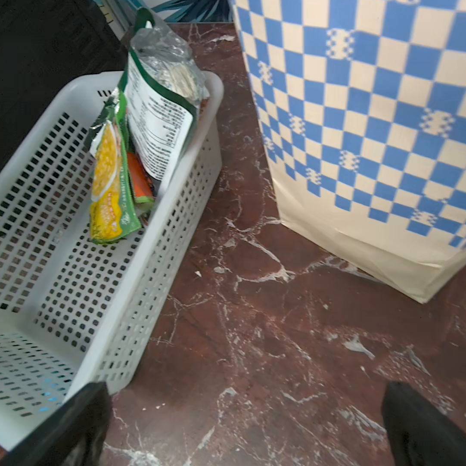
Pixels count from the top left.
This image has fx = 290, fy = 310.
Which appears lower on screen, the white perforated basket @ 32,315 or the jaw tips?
In the image, the jaw tips appear lower than the white perforated basket @ 32,315.
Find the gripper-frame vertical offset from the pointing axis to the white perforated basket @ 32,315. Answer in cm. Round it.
Shift 17 centimetres down.
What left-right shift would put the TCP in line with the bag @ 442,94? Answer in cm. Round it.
Just about 8 centimetres right.
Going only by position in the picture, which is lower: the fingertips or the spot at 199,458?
The spot at 199,458 is lower in the picture.
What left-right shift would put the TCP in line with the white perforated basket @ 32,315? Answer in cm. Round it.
Just about 28 centimetres left.
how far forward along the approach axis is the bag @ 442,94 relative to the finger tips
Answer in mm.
60 millimetres or so.
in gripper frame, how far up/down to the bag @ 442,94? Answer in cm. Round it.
The gripper should go 8 centimetres up.
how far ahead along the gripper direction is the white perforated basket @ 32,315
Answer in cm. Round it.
23 centimetres ahead.
